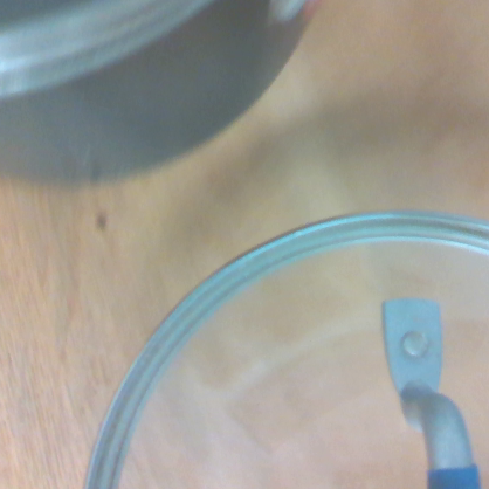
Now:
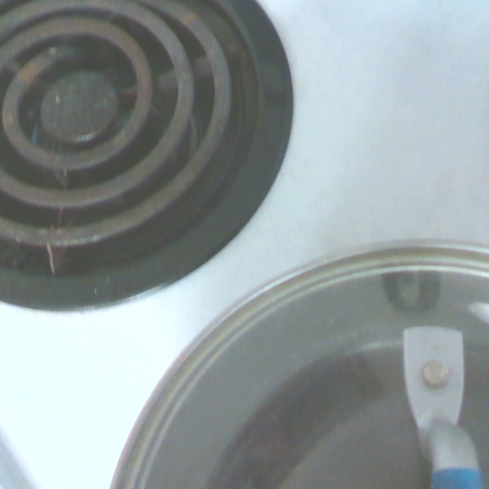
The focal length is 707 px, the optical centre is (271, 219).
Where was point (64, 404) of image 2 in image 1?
out of view
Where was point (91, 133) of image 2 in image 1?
out of view
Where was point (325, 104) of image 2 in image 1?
out of view
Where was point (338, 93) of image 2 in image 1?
out of view
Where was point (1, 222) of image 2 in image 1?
out of view
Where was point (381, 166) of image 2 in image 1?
out of view
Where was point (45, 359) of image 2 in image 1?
out of view
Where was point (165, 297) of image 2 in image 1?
out of view
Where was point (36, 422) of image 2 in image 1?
out of view
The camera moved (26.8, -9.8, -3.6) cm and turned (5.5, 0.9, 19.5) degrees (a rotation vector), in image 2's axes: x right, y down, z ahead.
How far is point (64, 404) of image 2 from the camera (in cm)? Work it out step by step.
In image 1: out of view, so can't triangulate
Estimated depth ≈ 28.1 cm
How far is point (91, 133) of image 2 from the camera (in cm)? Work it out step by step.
In image 1: out of view, so can't triangulate
Estimated depth ≈ 31.0 cm
